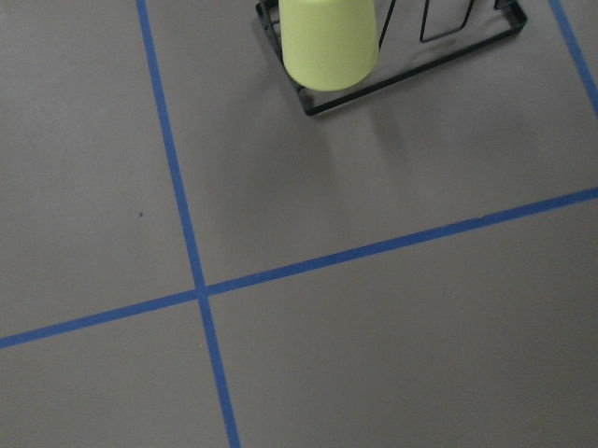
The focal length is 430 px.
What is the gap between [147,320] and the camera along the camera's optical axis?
16.08 inches

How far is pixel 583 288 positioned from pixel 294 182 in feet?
0.879

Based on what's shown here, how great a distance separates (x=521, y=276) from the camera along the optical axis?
37.7cm

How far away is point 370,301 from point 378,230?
2.57 inches

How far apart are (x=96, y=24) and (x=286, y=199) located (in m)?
0.273

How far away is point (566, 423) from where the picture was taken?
362 mm

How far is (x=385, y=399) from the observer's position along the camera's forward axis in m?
0.379

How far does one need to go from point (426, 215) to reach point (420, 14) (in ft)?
0.630

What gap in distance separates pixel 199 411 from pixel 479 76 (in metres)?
0.400

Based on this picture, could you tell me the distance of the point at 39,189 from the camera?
1.425 ft

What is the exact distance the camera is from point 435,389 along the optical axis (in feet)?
1.231

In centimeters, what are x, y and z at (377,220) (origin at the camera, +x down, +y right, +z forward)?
(-0.5, 7.2, 39.5)

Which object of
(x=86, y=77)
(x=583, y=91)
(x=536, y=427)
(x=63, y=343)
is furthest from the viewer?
(x=86, y=77)

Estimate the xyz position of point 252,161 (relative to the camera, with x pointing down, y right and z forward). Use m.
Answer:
(-0.061, -0.044, 0.413)

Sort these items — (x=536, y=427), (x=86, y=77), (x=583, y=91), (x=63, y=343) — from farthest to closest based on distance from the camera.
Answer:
1. (x=86, y=77)
2. (x=63, y=343)
3. (x=583, y=91)
4. (x=536, y=427)

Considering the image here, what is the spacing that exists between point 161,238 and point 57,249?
0.107 m

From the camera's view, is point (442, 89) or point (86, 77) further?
point (86, 77)

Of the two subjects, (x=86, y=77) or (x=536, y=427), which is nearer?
(x=536, y=427)

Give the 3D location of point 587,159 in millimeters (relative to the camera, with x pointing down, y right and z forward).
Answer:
(-59, 254, 381)

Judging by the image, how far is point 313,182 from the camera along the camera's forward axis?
40.5 centimetres

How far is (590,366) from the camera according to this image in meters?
0.364

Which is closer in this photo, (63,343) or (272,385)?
(272,385)

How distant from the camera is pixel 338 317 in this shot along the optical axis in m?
0.390
